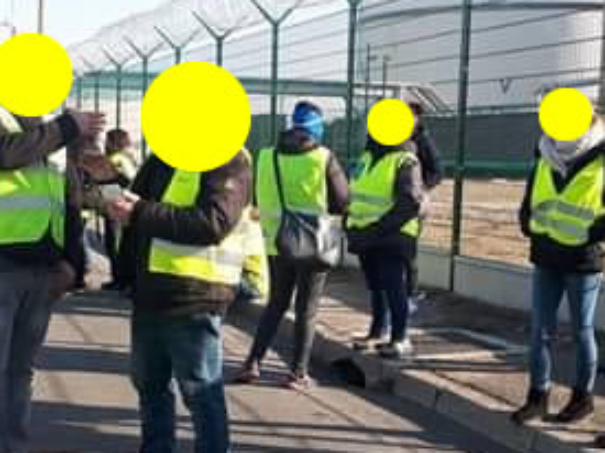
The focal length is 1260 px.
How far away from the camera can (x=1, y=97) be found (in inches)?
198

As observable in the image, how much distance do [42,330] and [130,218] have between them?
817mm

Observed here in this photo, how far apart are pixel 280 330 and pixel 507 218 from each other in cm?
994

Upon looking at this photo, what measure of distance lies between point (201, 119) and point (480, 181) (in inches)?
381

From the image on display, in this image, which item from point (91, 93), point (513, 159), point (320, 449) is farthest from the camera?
point (91, 93)

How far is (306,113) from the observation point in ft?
24.2

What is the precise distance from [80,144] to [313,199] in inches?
105

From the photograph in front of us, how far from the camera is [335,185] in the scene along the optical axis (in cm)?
793

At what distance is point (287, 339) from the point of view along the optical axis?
9958mm

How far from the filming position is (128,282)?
523 centimetres

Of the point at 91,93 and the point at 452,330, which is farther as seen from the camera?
the point at 91,93

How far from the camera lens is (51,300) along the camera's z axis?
538 centimetres

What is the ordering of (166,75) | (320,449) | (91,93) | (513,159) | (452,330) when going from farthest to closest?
(91,93), (513,159), (452,330), (320,449), (166,75)

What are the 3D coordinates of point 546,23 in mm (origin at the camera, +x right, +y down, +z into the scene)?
(2077, -1736, 10823)

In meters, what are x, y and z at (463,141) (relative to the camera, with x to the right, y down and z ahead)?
(1.39, -0.74, 11.03)

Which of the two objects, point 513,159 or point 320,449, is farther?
point 513,159

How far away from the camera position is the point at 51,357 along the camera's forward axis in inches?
344

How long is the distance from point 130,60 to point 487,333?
1093 cm

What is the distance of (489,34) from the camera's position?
37.2 ft

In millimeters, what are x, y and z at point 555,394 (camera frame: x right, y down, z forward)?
(1460, 972, 7435)

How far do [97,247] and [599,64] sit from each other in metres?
8.51

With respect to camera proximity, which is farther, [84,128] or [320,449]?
[320,449]

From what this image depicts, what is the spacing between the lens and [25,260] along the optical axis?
5128 mm
